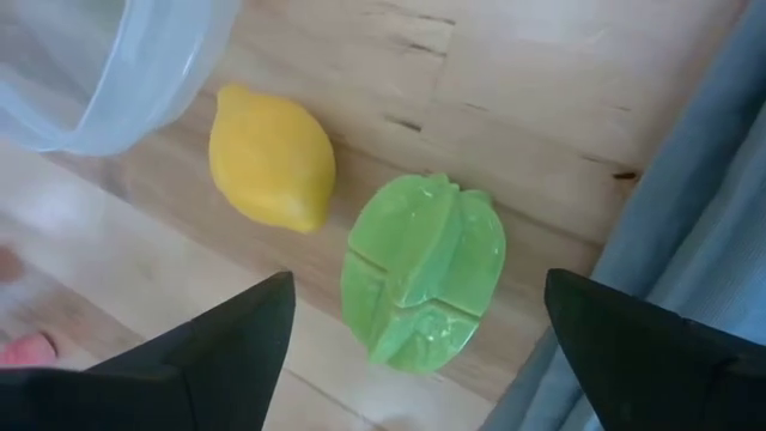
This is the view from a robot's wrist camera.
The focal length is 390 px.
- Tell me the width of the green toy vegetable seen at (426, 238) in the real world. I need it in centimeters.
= 4.7
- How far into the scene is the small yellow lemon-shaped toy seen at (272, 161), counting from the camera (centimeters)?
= 12.9
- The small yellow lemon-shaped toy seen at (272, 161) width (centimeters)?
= 4.5
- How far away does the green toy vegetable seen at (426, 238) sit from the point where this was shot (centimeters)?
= 11.2
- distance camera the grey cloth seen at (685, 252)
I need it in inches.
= 4.2
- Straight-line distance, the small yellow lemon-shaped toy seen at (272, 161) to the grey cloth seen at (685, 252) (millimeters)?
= 126
